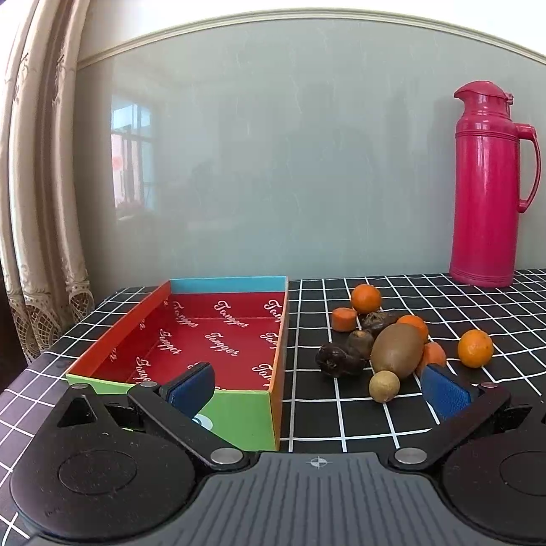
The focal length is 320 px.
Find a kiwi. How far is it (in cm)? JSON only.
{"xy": [397, 351], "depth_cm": 26.5}
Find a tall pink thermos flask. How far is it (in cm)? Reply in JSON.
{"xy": [488, 203], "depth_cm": 47.3}
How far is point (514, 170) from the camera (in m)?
0.448
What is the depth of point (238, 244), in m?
0.584
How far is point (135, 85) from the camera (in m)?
0.461
